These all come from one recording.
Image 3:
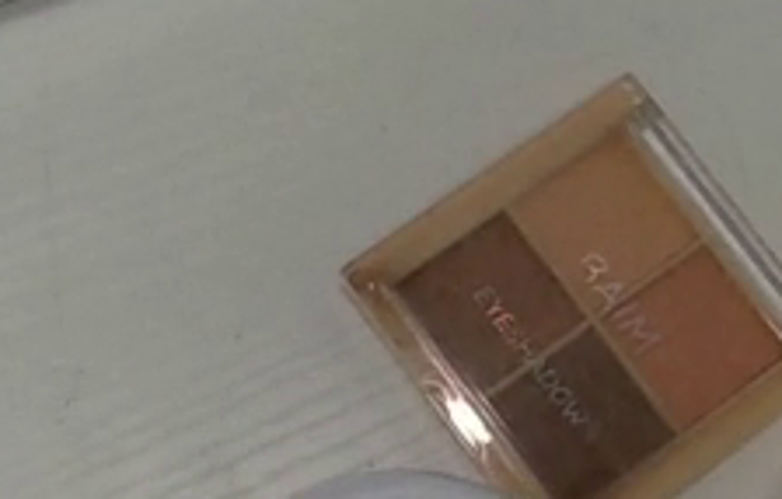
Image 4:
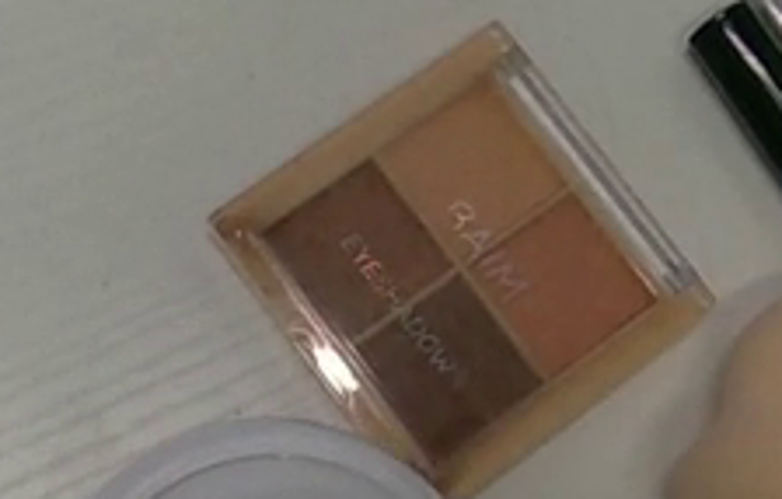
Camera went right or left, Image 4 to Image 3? left
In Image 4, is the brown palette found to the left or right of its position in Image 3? left
